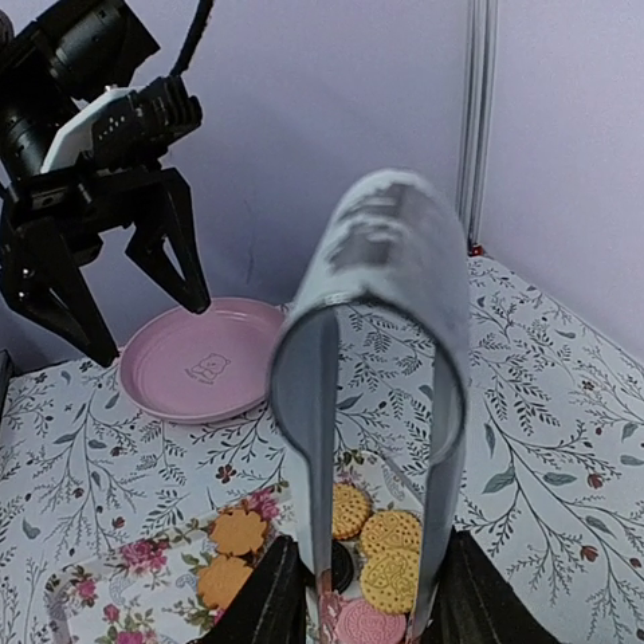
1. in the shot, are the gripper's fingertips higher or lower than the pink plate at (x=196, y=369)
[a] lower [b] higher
[a]
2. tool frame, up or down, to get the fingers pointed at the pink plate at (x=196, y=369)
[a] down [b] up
[a]
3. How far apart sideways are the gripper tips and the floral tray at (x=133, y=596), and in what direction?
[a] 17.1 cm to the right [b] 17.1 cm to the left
[b]
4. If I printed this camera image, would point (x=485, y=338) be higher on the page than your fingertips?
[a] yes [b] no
[a]
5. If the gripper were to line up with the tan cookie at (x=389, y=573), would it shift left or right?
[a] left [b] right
[b]
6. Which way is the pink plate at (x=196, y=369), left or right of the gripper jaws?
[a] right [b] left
[b]
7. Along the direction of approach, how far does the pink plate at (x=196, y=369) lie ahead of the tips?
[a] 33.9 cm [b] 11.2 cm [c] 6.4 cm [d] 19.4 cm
[a]
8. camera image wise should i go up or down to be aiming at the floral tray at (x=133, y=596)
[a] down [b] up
[a]
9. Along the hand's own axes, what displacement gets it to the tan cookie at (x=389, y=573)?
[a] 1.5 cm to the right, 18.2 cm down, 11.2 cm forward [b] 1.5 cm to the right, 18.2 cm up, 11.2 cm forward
[a]
